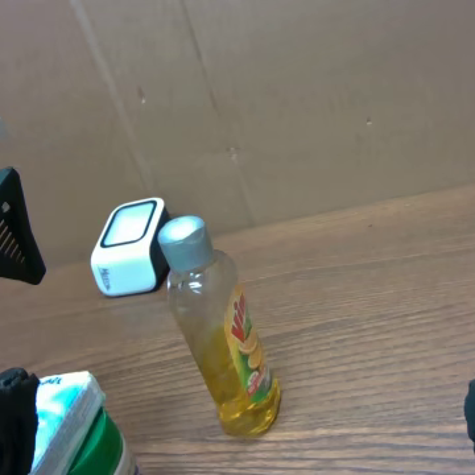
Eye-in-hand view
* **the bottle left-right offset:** 3.7 centimetres to the left
